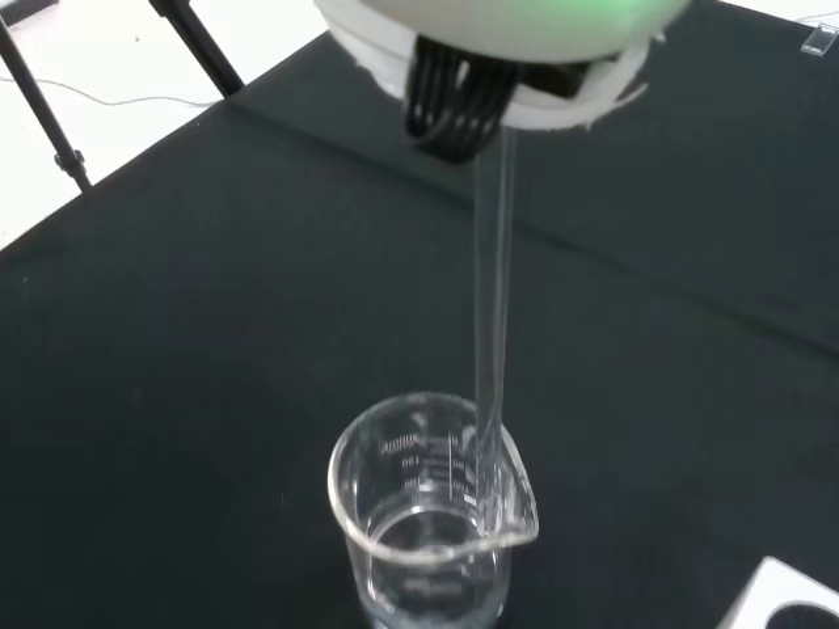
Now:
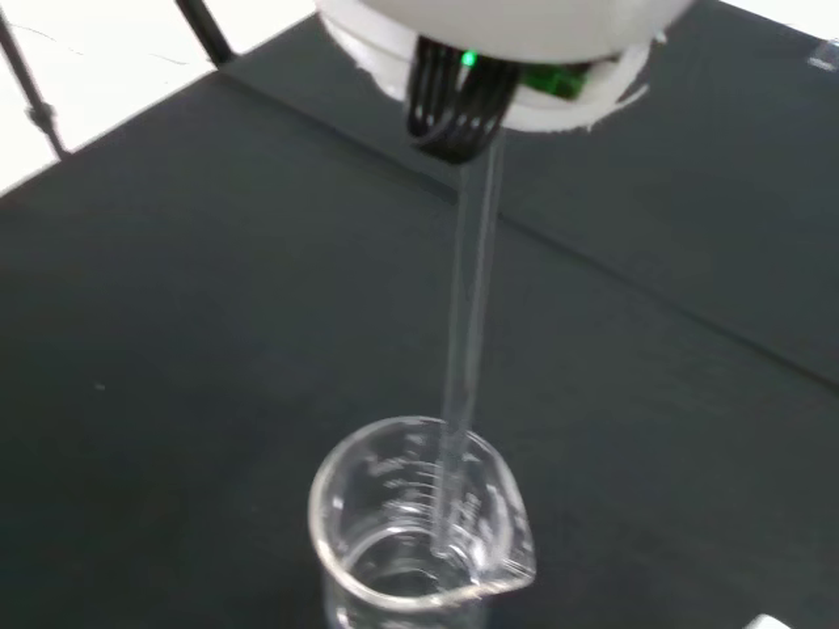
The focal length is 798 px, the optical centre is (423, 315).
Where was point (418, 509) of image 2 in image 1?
[437, 487]
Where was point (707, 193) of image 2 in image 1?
[704, 178]
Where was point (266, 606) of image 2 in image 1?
[302, 588]
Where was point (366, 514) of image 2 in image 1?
[388, 494]
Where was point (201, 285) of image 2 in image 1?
[225, 299]
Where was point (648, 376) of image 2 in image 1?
[654, 354]
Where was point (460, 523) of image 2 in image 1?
[472, 495]
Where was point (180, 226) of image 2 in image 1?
[202, 247]
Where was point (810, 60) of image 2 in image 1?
[803, 48]
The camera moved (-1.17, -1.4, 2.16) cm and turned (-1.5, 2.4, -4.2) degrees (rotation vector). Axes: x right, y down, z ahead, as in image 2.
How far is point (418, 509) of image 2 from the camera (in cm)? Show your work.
In image 1: (437, 487)
Lens distortion: small
Without the rotation = (437, 487) rotated by (1.5, -2.4, 4.2) degrees = (392, 465)
Disparity in y = 465 - 509 = -44 px
Pixels from centre = 465 - 315 = 150 px
Depth = (focal length * move down - pixels from centre * move ahead) / disparity = (798 * (-1.4) - 150 * 2.16) / (-44) = (-1117.2 - 324) / (-44) = -1441.2 / (-44) = 32.8 cm
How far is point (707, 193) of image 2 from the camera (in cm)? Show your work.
In image 1: (704, 178)
Lens distortion: small
Without the rotation = (704, 178) rotated by (1.5, -2.4, 4.2) degrees = (678, 178)
Disparity in x = 678 - 707 = -29 px
Pixels from centre = 678 - 423 = 255 px
Depth = (focal length * move right - pixels from centre * move ahead) / disparity = (798 * (-1.17) - 255 * 2.16) / (-29) = (-933.66 - 550.8) / (-29) = -1484.46 / (-29) = 51.2 cm
